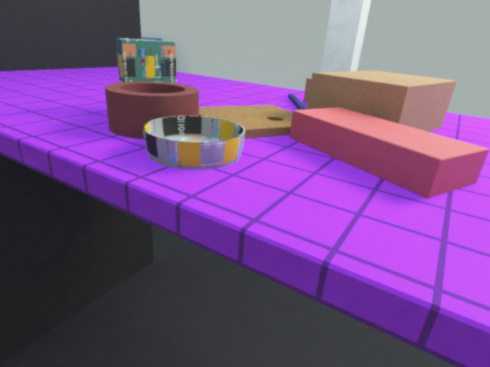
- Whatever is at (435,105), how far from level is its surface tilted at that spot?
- 90 deg.
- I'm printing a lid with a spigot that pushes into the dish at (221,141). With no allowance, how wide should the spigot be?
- 96mm.
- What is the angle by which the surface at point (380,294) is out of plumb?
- 0 deg.
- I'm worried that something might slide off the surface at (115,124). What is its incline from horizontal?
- 90 deg.
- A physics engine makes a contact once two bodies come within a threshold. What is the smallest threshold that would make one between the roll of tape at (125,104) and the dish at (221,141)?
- 5mm.
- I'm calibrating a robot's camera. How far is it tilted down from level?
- 24 deg.
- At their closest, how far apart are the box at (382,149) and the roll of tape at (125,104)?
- 115mm.
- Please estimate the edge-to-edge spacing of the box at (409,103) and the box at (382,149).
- 7mm.
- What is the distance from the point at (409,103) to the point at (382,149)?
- 137mm.
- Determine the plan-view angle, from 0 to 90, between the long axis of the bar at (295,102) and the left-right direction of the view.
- 89 deg.
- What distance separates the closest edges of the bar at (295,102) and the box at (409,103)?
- 40mm.
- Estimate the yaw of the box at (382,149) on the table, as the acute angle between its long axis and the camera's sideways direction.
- 59 deg.
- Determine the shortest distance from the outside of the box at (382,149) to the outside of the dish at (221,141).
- 82mm.
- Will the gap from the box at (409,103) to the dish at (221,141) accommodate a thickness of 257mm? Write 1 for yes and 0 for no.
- 0
